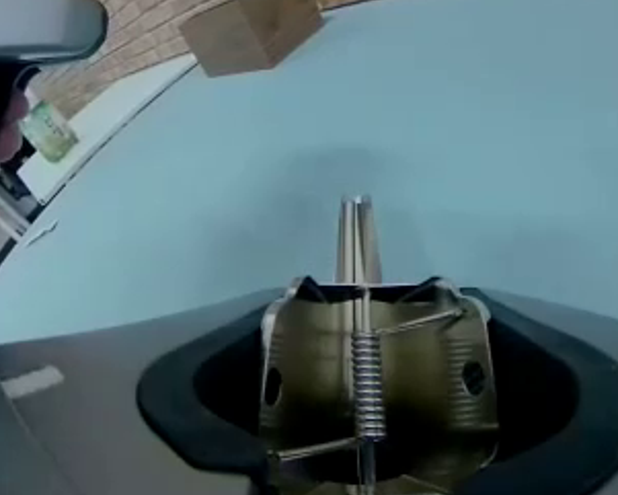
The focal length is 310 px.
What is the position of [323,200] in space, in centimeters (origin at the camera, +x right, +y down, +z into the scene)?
(1.0, -3.3, 22.2)

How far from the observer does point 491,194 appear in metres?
0.157

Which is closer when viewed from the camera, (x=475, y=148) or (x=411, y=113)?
(x=475, y=148)

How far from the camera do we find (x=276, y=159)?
0.276 m

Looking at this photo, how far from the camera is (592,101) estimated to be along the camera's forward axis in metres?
0.140

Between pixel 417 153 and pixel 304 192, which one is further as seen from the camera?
pixel 304 192

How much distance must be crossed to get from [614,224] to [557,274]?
4.2 cm

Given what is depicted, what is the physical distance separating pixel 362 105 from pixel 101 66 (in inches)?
63.95

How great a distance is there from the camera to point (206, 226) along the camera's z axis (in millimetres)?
271

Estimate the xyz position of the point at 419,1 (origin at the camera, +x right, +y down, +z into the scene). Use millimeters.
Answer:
(165, -387, 363)

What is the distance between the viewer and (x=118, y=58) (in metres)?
1.116

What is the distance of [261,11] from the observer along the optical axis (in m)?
0.367

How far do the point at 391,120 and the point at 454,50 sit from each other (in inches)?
4.85

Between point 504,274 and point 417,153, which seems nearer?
point 504,274

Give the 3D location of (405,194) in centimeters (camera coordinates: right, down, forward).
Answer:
(6.1, -3.2, 18.9)

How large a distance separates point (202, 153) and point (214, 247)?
158 millimetres

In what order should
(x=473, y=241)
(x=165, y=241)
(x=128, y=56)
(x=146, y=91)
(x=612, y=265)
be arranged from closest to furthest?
(x=612, y=265), (x=473, y=241), (x=165, y=241), (x=146, y=91), (x=128, y=56)

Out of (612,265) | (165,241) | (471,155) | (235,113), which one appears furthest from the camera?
(235,113)

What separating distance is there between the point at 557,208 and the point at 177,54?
3.741 ft

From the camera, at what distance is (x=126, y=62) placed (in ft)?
3.636

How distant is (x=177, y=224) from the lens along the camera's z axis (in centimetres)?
29.4

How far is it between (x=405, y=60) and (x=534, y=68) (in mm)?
140

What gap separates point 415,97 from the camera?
234 mm
